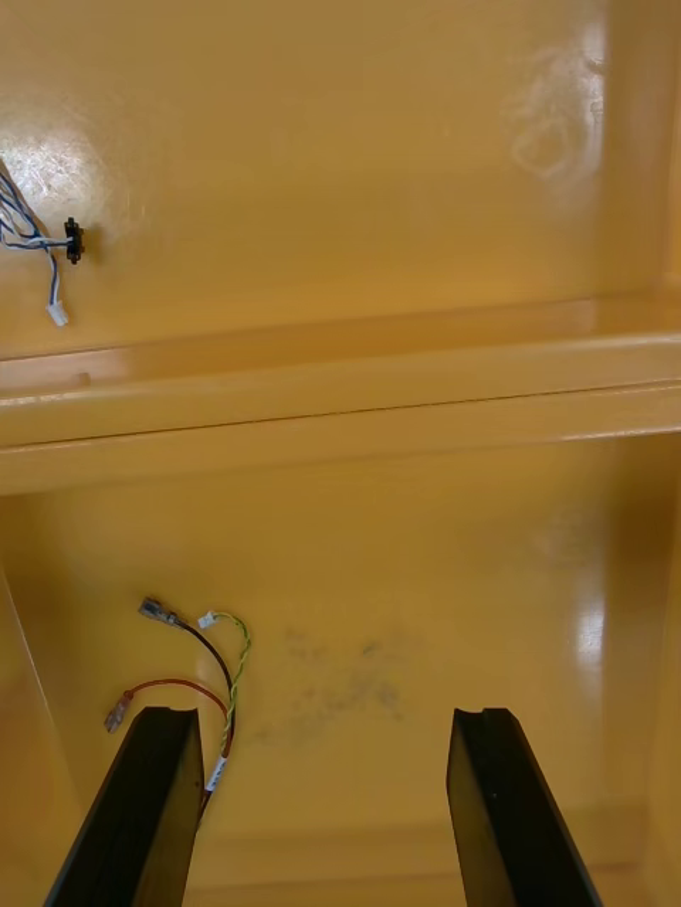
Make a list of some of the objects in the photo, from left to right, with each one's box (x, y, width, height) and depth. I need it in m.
- yellow plastic bin: [0, 0, 681, 907], 0.159 m
- wire cable with connectors: [139, 598, 112, 220], 0.251 m

